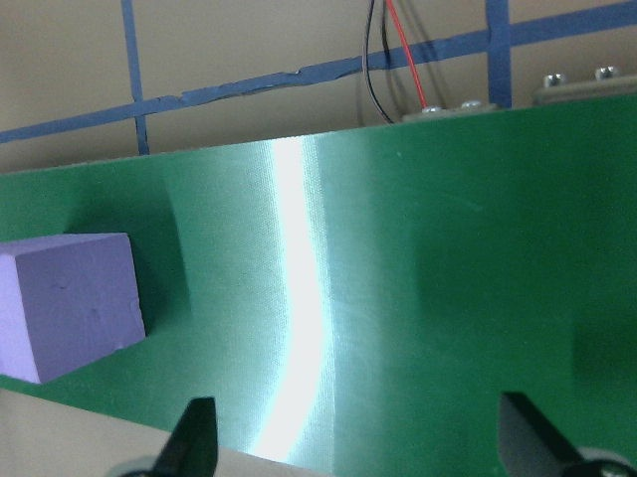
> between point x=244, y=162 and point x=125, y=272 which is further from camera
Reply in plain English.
The more distant is point x=125, y=272.
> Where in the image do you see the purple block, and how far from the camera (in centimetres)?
x=65, y=303, 21.6 cm
